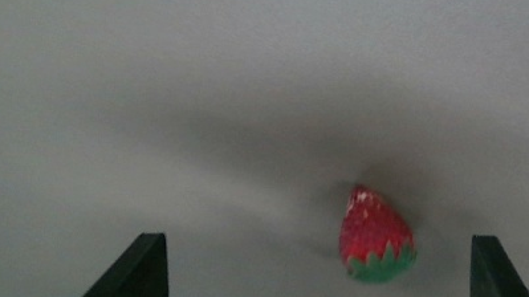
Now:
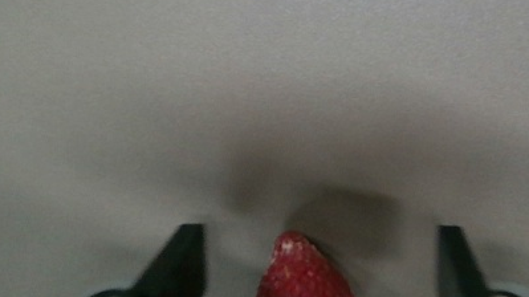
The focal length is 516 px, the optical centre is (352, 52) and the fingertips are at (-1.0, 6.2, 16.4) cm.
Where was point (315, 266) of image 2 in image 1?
[384, 210]
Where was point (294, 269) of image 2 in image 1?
[370, 212]
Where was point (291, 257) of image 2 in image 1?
[365, 204]
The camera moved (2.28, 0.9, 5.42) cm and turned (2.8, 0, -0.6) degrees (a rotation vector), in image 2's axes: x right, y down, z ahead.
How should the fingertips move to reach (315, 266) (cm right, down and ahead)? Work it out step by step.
In image 1: (384, 210)
Lens distortion: small
Corrected for the turn = (384, 210) rotated by (-2.8, 0, 0.6) degrees = (383, 238)
Disparity in x = 383 - 315 = 68 px
Pixels from centre = 383 - 352 = 31 px
Depth = (focal length * move right - pixels from centre * move ahead) / disparity = (516 * 2.28 - 31 * 5.42) / 68 = (1176.48 - 168.02) / 68 = 1008.46 / 68 = 14.8 cm
Right of the camera = (x - centre x) * depth / focal length = (315 - 352) * 14.8 / 516 = -1.1 cm
Down from the camera = (y - centre y) * depth / focal length = (266 - 52) * 14.8 / 516 = 6.1 cm
Offset = (right, down, depth) - fingertips = (-1.1, 6.1, 14.8) - (-1.0, 6.2, 16.4) = (-0.1, -0.1, -1.6) cm
Is that point where the fingertips would close? yes
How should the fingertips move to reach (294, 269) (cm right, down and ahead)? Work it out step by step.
In image 1: (370, 212)
Lens distortion: small
Corrected for the turn = (370, 212) rotated by (-2.8, 0, 0.6) degrees = (368, 240)
Disparity in x = 368 - 294 = 74 px
Pixels from centre = 368 - 352 = 16 px
Depth = (focal length * move right - pixels from centre * move ahead) / disparity = (516 * 2.28 - 16 * 5.42) / 74 = (1176.48 - 86.72) / 74 = 1089.76 / 74 = 14.7 cm
Right of the camera = (x - centre x) * depth / focal length = (294 - 352) * 14.7 / 516 = -1.7 cm
Down from the camera = (y - centre y) * depth / focal length = (269 - 52) * 14.7 / 516 = 6.2 cm
Offset = (right, down, depth) - fingertips = (-1.7, 6.2, 14.7) - (-1.0, 6.2, 16.4) = (-0.7, 0.0, -1.7) cm
Is that point where the fingertips would close? yes
